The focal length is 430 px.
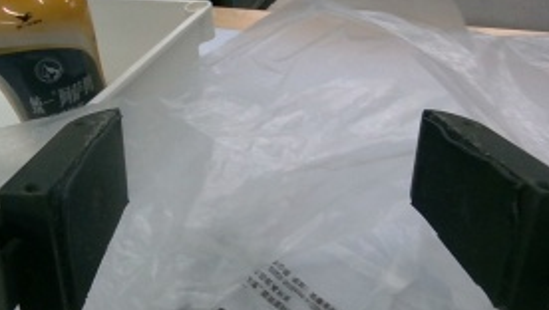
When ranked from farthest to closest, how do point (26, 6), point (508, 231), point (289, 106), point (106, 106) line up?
1. point (289, 106)
2. point (106, 106)
3. point (26, 6)
4. point (508, 231)

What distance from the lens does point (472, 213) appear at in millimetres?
86

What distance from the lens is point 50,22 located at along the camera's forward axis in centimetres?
18.5

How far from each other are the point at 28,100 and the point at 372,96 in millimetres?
221

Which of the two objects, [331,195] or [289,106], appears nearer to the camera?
[331,195]

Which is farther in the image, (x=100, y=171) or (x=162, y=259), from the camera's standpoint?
(x=162, y=259)

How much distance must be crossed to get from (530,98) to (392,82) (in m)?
0.090

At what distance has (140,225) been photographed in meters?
0.236

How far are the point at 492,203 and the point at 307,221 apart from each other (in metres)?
0.154

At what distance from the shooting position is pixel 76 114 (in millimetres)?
204

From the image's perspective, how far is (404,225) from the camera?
0.227 m

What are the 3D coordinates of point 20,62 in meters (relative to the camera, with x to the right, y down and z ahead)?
(-0.117, -0.042, 0.188)

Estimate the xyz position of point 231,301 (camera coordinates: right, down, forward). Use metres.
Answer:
(-0.020, 0.065, 0.199)

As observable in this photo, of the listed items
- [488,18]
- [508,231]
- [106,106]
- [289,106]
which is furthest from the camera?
[488,18]

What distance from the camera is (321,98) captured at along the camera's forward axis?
0.318 metres

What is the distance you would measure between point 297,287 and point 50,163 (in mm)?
155

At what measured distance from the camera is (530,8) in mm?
1911

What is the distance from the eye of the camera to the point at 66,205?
0.221 ft

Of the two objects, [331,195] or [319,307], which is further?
[331,195]

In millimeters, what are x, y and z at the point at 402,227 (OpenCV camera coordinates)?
(64, 36, 226)

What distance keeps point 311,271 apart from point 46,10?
0.565 ft

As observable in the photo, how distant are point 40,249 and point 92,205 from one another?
0.014m

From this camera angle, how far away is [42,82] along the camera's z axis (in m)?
0.199
